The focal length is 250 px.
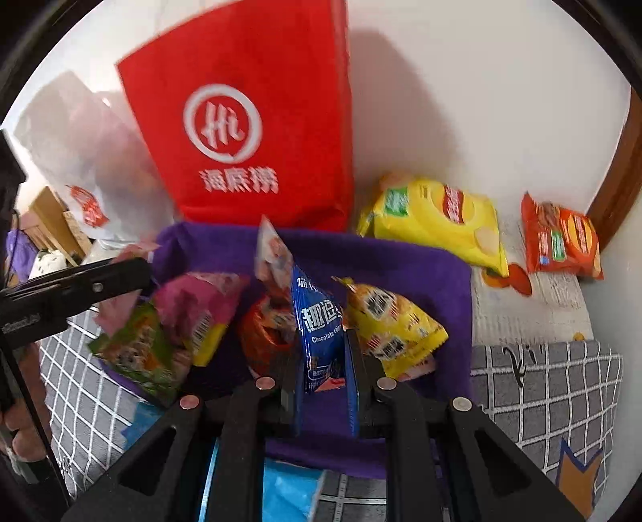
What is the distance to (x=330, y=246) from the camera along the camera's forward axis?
0.25 m

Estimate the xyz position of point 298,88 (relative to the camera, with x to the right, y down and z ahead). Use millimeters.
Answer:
(-21, -139, 148)

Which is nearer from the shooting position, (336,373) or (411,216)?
(336,373)

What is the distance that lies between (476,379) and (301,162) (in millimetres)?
252

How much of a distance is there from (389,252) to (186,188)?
0.813ft

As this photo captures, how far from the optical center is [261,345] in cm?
18.6

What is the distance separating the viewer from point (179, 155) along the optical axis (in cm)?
21.6

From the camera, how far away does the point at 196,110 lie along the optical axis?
17.1 cm

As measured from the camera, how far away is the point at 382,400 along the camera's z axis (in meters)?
0.07

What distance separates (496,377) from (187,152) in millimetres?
384

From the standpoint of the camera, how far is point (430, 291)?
22.5cm

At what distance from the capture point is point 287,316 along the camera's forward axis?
18.7cm

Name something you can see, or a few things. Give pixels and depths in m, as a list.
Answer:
- yellow chip bag (437, 217): 0.253 m
- purple cloth bin (421, 265): 0.235 m
- yellow packet (393, 321): 0.151 m
- thin blue chocolate packet (319, 337): 0.100 m

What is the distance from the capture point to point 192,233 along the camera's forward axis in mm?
277

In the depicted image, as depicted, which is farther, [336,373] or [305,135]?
[305,135]

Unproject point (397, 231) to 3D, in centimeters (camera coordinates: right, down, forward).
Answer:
(7.5, -4.4, 25.3)

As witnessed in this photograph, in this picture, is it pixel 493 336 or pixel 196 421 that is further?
pixel 493 336

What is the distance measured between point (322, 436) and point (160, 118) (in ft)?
1.09
